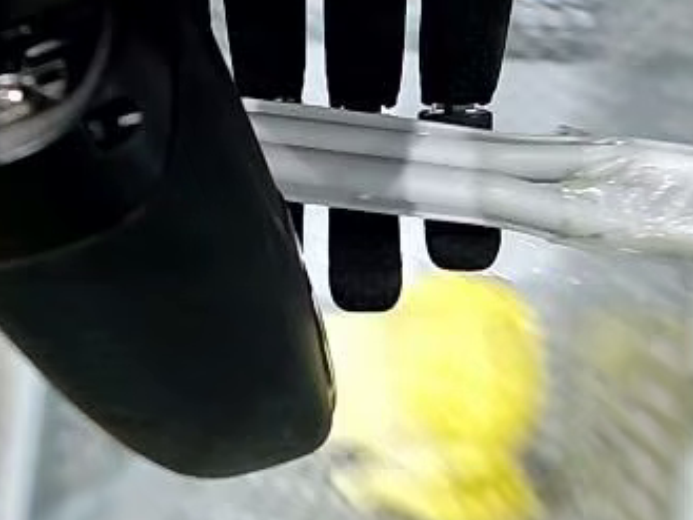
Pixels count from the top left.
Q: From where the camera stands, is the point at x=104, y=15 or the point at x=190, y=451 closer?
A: The point at x=104, y=15
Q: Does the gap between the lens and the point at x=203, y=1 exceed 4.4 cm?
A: Yes
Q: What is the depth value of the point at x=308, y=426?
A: Around 9.5 cm
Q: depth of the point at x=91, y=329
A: Around 6.5 cm
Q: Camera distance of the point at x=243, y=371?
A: Around 7.8 cm
